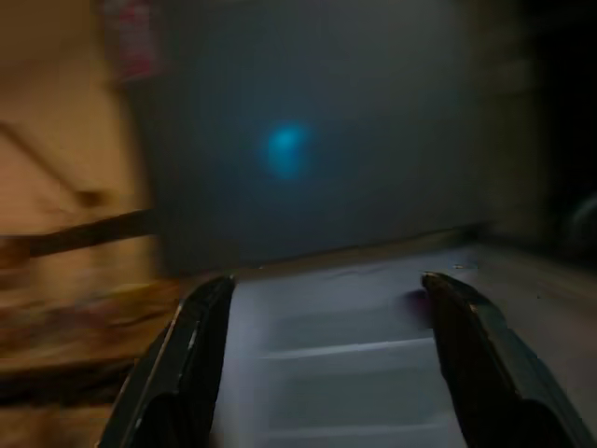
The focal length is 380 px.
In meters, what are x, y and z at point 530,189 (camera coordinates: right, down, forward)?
(0.494, -0.054, 0.792)

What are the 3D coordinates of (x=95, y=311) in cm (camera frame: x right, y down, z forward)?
(-45.9, 21.9, 86.4)

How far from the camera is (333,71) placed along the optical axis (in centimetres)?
48.7

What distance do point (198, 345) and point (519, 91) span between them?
0.865m

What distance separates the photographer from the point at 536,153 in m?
0.804

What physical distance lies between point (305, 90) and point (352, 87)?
6.1 cm

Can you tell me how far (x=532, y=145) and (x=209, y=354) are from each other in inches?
35.68

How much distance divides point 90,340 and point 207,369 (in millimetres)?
940

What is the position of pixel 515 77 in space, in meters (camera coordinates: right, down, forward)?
(0.426, -0.268, 0.730)

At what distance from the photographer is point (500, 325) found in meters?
0.078

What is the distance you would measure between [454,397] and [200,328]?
6.3cm

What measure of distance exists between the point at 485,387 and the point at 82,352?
100.5 centimetres

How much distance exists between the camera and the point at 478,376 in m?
0.077

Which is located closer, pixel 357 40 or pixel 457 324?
pixel 457 324

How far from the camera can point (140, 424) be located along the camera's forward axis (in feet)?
0.200

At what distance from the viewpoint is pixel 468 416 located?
81 mm

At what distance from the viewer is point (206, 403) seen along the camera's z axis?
0.082 meters

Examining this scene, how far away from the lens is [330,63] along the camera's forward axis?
48.7 centimetres

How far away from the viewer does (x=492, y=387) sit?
0.071 metres

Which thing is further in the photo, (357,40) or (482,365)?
(357,40)
